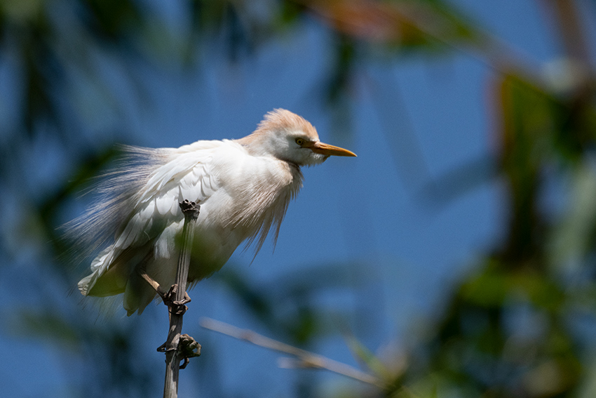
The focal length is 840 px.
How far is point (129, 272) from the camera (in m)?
1.021
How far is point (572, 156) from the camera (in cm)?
89.6
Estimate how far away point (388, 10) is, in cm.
81.0
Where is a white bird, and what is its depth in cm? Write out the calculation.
Location: (205, 180)
Opposite edges: (78, 283), (318, 138)
Apparent size = √((318 − 78)² + (283 − 138)²) = 280 px
Actual size ≈ 34.0 cm
Distance = focal length × actual size / apparent size = 840 × 34.0 / 280 = 102.0 cm
